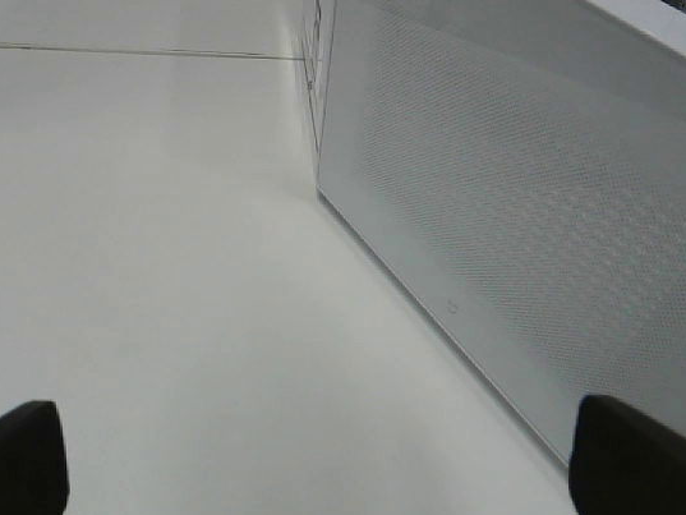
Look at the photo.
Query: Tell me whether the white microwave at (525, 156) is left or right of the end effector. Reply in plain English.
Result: The white microwave is positioned to the gripper's right.
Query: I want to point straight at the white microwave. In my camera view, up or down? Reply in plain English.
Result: Per the wrist feed, pointing the jaws at the white microwave needs a move up.
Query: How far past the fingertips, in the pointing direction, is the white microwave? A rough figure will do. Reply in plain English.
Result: The forward distance from the fingertips along the approach axis to the white microwave is 219 mm.
